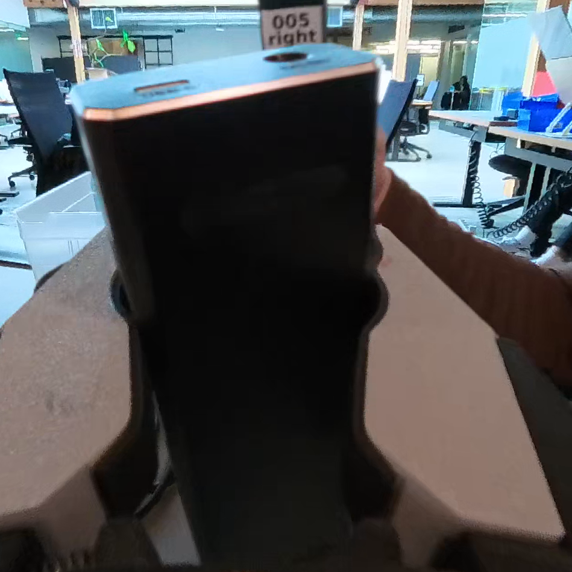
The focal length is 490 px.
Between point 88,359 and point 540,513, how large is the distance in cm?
7.1

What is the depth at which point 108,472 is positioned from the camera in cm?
6.7

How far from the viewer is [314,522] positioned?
12.2 cm

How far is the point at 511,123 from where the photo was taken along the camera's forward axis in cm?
284.6

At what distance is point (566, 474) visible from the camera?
71 millimetres

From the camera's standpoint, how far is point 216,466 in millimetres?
108

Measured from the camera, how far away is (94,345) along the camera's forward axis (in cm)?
8.6

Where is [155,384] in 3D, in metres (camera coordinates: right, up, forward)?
(-0.027, -0.020, 0.097)

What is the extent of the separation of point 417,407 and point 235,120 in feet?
0.176

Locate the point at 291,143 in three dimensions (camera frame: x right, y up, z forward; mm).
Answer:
(0, 24, 81)

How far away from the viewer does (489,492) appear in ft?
0.223

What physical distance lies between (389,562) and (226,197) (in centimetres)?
5.7

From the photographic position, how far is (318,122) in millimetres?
80
